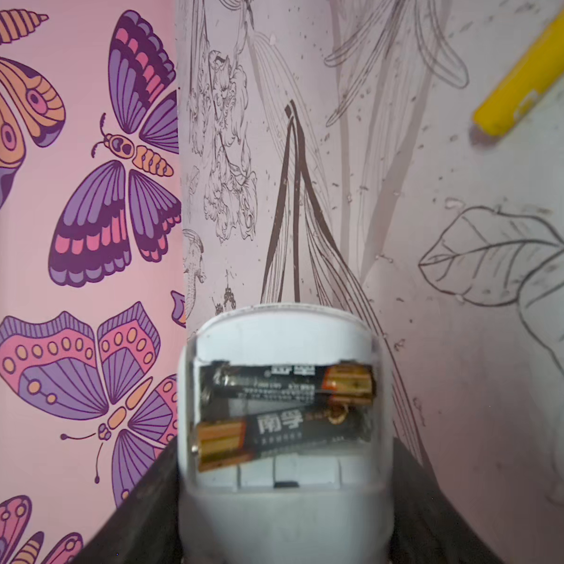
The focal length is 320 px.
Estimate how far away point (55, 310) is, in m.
0.385
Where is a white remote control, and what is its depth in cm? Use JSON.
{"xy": [276, 336], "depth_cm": 8.3}
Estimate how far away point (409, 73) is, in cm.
11.9
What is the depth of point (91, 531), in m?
0.379
